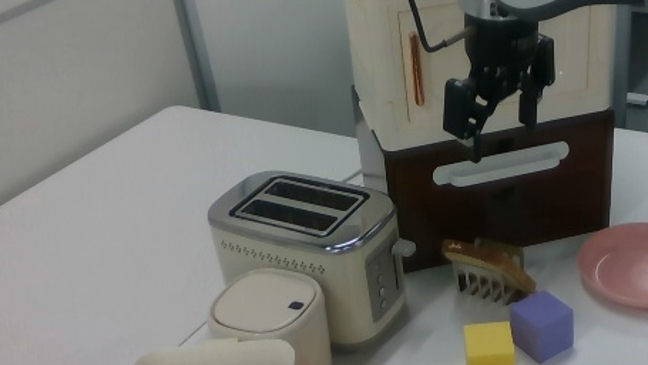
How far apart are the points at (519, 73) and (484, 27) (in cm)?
8.1
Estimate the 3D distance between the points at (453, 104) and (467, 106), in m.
0.015
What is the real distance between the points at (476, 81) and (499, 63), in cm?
3.3
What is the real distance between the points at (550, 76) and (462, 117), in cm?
14.0
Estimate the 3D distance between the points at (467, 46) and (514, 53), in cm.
5.2
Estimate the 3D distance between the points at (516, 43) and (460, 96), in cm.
7.6
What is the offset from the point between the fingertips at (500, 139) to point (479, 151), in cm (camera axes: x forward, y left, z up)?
-3.8, 2.7, -1.7
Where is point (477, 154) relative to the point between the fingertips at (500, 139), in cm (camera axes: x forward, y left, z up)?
-3.8, 2.8, -2.0
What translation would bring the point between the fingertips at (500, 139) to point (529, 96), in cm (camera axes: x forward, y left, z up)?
-0.3, -3.2, 4.8
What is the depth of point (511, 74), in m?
0.915
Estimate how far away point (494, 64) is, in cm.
87.2
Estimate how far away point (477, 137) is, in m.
0.923
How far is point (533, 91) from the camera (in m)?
0.956
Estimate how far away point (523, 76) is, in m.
0.916
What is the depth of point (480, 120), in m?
0.911
